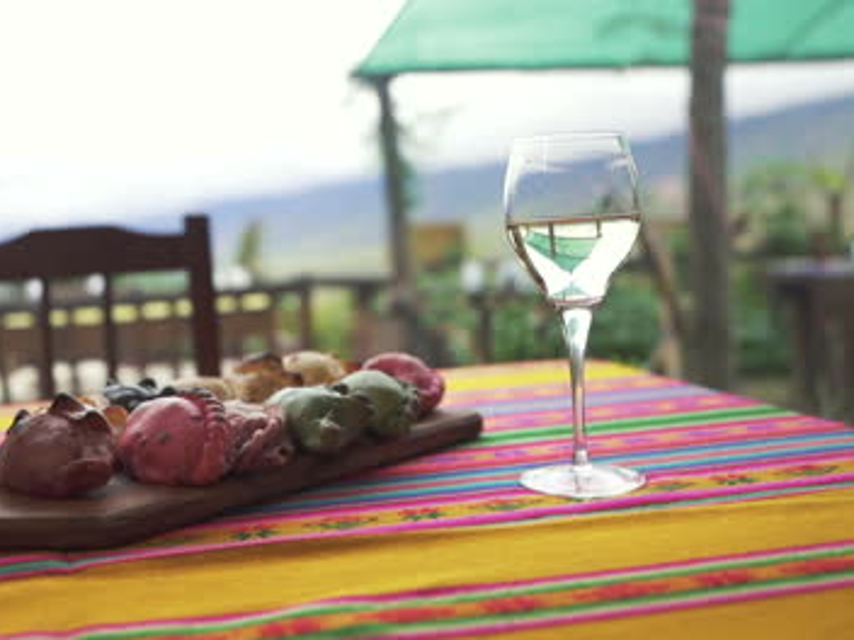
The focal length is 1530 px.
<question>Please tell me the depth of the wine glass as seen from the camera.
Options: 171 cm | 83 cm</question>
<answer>83 cm</answer>
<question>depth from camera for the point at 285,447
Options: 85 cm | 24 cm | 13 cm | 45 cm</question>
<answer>85 cm</answer>
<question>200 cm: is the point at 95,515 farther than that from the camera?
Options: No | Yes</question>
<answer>No</answer>
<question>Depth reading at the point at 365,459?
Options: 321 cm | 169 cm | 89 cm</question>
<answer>89 cm</answer>
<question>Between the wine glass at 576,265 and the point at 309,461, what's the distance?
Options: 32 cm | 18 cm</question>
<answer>18 cm</answer>
